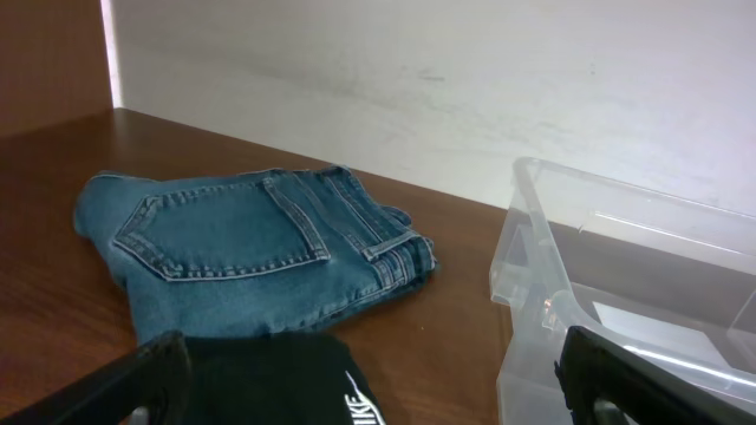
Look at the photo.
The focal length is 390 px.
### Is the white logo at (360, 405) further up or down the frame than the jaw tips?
down

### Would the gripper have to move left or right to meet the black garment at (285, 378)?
left

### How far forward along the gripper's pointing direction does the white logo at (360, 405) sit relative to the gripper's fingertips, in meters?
0.09 m

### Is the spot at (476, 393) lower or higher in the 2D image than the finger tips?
lower

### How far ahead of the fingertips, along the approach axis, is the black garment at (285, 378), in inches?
4 in

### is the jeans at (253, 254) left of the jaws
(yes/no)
yes

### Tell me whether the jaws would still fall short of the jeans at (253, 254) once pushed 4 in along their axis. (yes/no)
yes

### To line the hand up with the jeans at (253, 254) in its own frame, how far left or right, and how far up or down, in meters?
left: 0.10 m and down: 0.09 m

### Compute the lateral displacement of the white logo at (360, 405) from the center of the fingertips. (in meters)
left: 0.01 m

